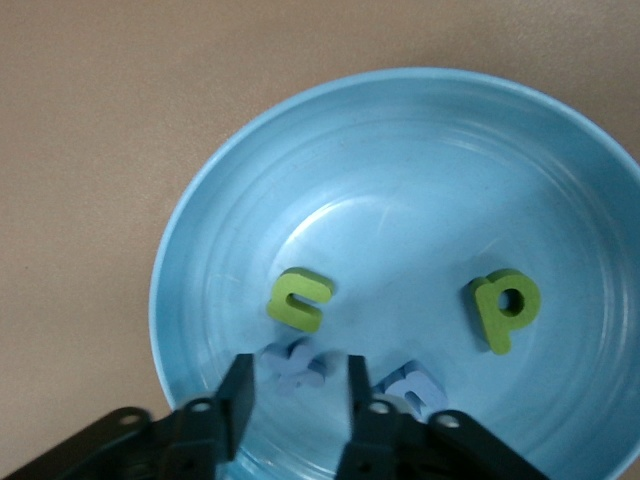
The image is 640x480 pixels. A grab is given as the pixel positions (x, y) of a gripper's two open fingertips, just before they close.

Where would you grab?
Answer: [[250, 278], [351, 313]]

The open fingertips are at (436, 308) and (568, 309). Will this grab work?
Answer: Yes

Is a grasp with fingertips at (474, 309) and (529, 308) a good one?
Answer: No

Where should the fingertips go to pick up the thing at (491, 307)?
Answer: [[449, 323], [567, 292]]

